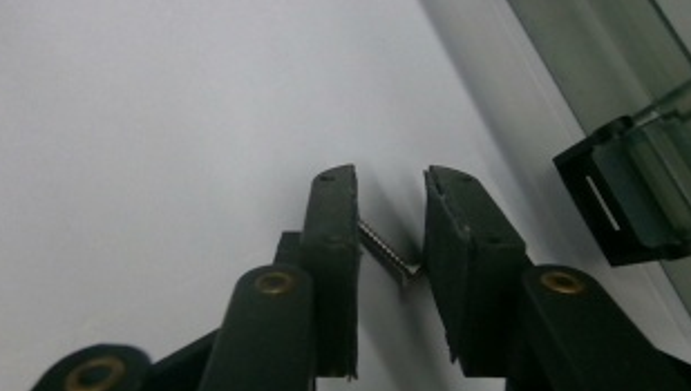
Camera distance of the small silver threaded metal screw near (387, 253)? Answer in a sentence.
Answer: Seen from the camera, the small silver threaded metal screw near (387, 253) lies at a depth of 0.111 m.
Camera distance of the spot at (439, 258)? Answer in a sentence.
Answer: Seen from the camera, the spot at (439, 258) lies at a depth of 0.083 m.
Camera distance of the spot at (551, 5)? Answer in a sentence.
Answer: Seen from the camera, the spot at (551, 5) lies at a depth of 0.118 m.
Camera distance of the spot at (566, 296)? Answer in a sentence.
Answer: Seen from the camera, the spot at (566, 296) lies at a depth of 0.061 m.
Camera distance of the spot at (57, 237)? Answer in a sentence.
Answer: Seen from the camera, the spot at (57, 237) lies at a depth of 0.117 m.
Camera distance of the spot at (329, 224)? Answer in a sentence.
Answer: Seen from the camera, the spot at (329, 224) lies at a depth of 0.077 m.
